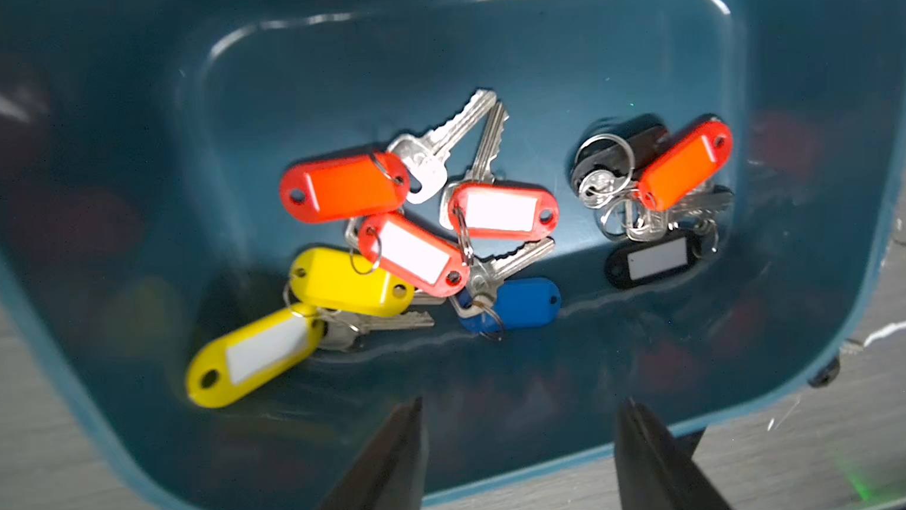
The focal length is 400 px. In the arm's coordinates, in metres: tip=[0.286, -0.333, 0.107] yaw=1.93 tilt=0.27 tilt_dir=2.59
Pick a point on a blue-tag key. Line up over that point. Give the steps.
Blue-tag key: at (529, 301)
Spot straight below the gripper: (470, 278)
Offset right in the image ≈ 0.026 m
Offset up in the image ≈ -0.014 m
Image right, in the arm's axes = (cos(yaw), sin(yaw)) = (cos(1.93), sin(1.93)) = (-0.352, 0.936)
Image up, in the arm's axes = (-sin(yaw), cos(yaw)) = (-0.936, -0.352)
Move = offset right × image right + offset up × image up = 0.026 × (-0.352, 0.936) + (-0.014) × (-0.936, -0.352) = (0.004, 0.029) m
Target = tip + move = (0.286, -0.333) + (0.004, 0.029) = (0.290, -0.304) m
Length of the move = √(0.004² + 0.029²) = 0.029 m
Lined up before the move (within 0.02 m)? 0.029 ≥ 0.02, so no
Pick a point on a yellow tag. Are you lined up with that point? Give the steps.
Yellow tag: at (241, 360)
Spot straight below the gripper: (470, 278)
Offset right in the image ≈ -0.084 m
Offset up in the image ≈ -0.012 m
Image right, in the arm's axes = (cos(yaw), sin(yaw)) = (cos(1.93), sin(1.93)) = (-0.352, 0.936)
Image up, in the arm's axes = (-sin(yaw), cos(yaw)) = (-0.936, -0.352)
Move = offset right × image right + offset up × image up = -0.084 × (-0.352, 0.936) + (-0.012) × (-0.936, -0.352) = (0.041, -0.074) m
Target = tip + move = (0.286, -0.333) + (0.041, -0.074) = (0.327, -0.407) m
Length of the move = √(0.041² + (-0.074)²) = 0.085 m
Lined up (within 0.02 m)? 0.085 ≥ 0.02, so no
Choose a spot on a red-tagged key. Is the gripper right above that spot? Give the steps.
Red-tagged key: at (347, 187)
Spot straight below the gripper: (470, 278)
Offset right in the image ≈ -0.044 m
Offset up in the image ≈ 0.039 m
Image right, in the arm's axes = (cos(yaw), sin(yaw)) = (cos(1.93), sin(1.93)) = (-0.352, 0.936)
Image up, in the arm's axes = (-sin(yaw), cos(yaw)) = (-0.936, -0.352)
Move = offset right × image right + offset up × image up = -0.044 × (-0.352, 0.936) + 0.039 × (-0.936, -0.352) = (-0.021, -0.055) m
Target = tip + move = (0.286, -0.333) + (-0.021, -0.055) = (0.265, -0.388) m
Length of the move = √((-0.021)² + (-0.055)²) = 0.059 m
Lined up (within 0.02 m)? 0.059 ≥ 0.02, so no
